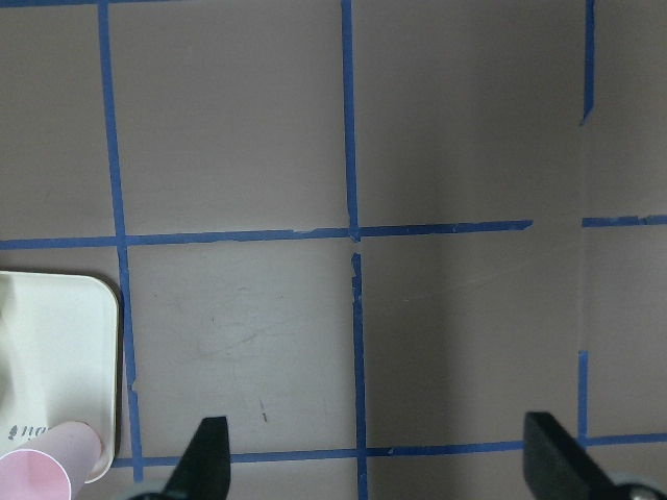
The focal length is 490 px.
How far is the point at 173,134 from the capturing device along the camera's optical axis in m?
0.48

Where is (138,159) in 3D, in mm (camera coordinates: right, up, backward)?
(-204, 89, -488)

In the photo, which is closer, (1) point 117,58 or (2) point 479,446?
(1) point 117,58

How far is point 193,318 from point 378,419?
0.23 m

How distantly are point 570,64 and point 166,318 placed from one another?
486 mm

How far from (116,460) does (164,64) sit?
41.8 centimetres

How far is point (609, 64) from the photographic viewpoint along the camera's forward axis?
485mm

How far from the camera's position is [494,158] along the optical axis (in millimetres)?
496

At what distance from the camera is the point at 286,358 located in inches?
20.37

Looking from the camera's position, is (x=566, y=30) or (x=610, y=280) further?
(x=610, y=280)

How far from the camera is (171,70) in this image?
18.75 inches

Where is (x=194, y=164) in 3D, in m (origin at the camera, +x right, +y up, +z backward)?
(-0.148, 0.085, -0.489)

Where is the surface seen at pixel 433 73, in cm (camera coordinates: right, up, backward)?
(9.0, 17.4, -48.3)

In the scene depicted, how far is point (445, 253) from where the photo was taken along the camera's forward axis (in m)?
0.51

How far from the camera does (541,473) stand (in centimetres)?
12.8

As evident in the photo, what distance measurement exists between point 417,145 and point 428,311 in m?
0.17

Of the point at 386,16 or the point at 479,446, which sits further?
the point at 479,446

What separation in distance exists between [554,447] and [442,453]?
453 millimetres

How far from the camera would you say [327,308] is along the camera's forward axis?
51.2cm

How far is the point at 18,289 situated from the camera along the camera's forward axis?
498mm

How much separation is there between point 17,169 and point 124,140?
11.3cm
